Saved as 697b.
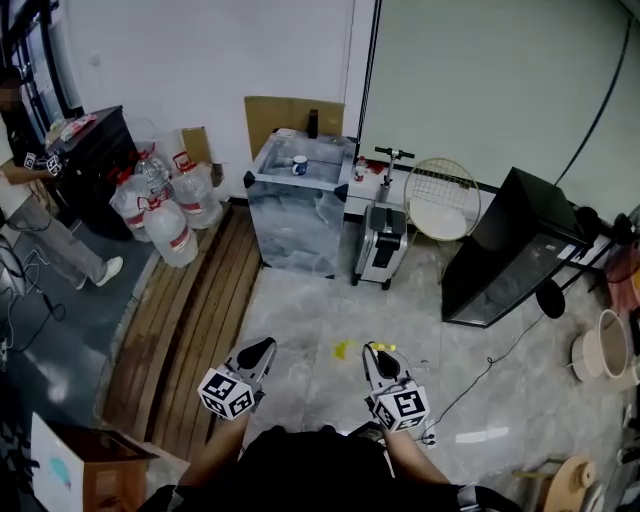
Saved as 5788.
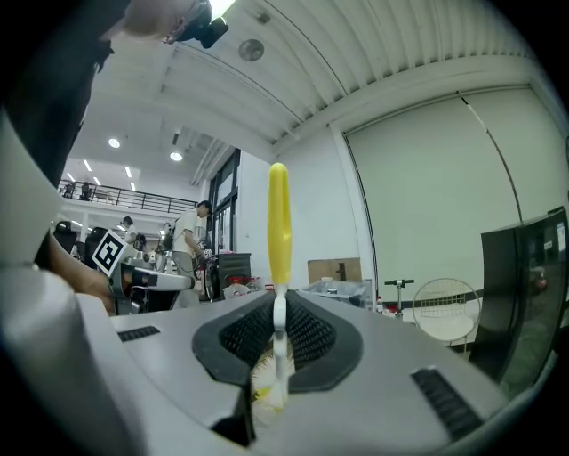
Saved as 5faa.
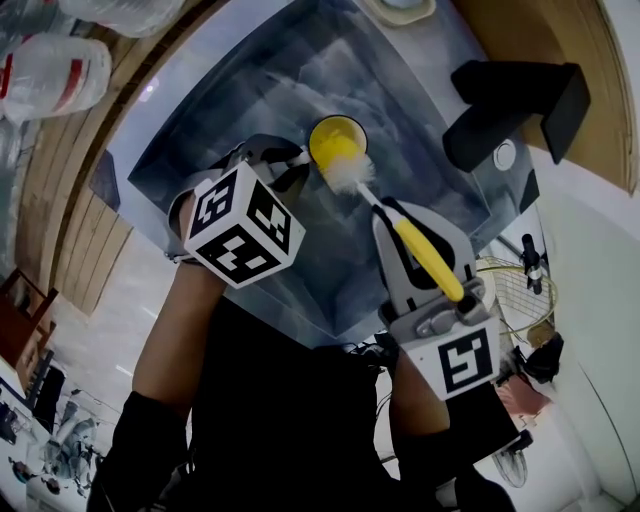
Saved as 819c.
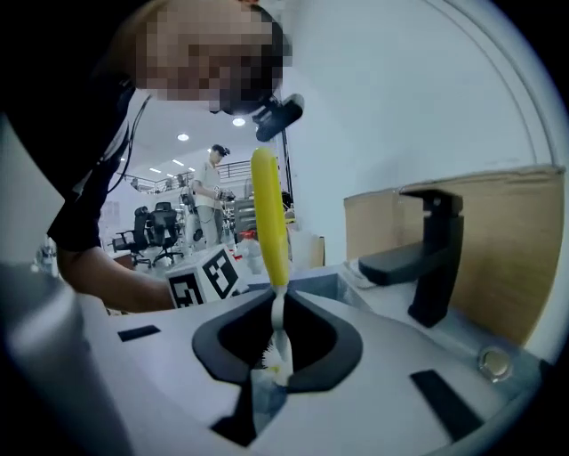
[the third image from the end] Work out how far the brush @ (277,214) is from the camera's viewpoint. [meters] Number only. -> 0.09
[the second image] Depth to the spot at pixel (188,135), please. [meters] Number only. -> 3.80
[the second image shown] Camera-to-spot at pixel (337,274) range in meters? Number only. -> 1.28
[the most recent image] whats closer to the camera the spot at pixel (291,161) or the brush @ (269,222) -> brush @ (269,222)
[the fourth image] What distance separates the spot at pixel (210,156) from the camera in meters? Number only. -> 1.37
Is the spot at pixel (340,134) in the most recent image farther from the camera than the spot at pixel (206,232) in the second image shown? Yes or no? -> No
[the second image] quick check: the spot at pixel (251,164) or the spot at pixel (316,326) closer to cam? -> spot at pixel (316,326)
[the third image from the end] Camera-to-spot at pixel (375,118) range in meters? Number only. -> 1.22
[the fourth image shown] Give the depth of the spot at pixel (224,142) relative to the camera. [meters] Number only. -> 6.19
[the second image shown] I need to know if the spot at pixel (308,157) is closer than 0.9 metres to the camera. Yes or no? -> No
